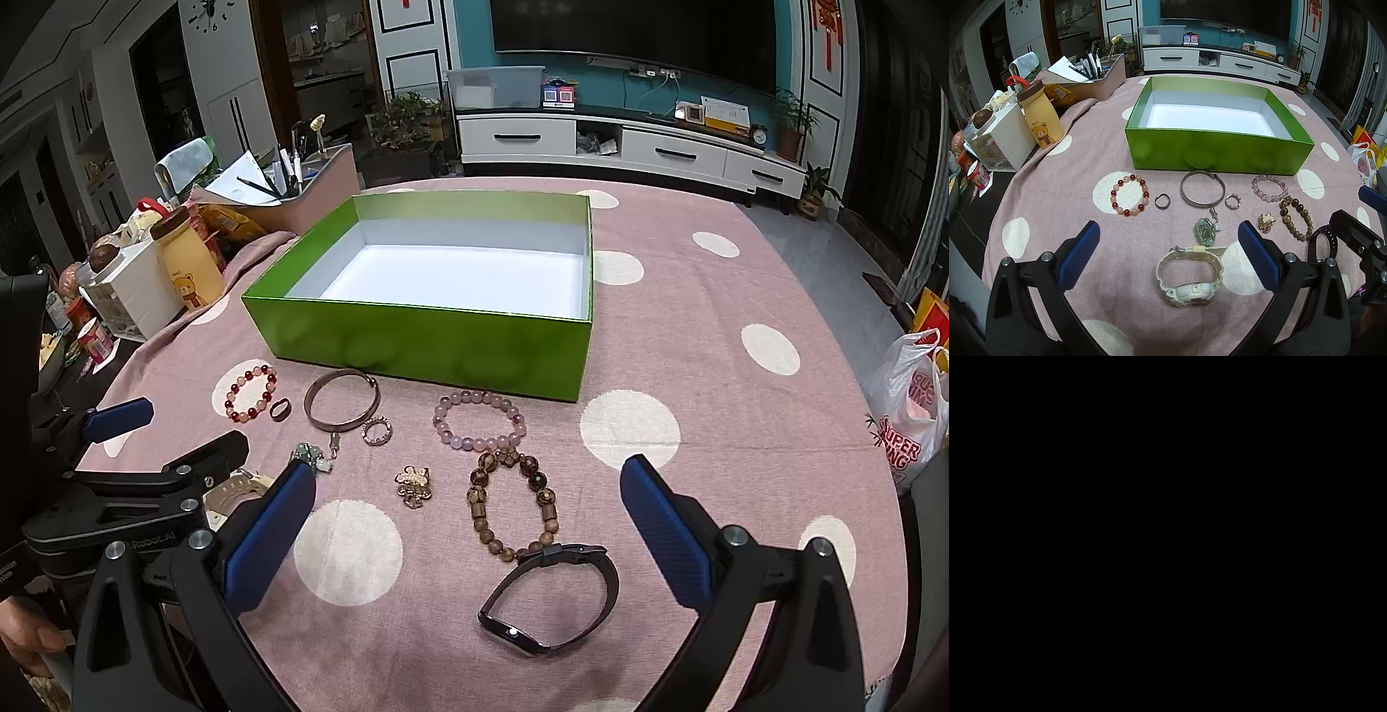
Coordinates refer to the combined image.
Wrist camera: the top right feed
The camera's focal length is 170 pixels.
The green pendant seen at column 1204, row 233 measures 0.9 in across.
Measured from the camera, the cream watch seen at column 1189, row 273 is 6.1 in away.
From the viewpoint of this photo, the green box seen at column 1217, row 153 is 8.4 in away.
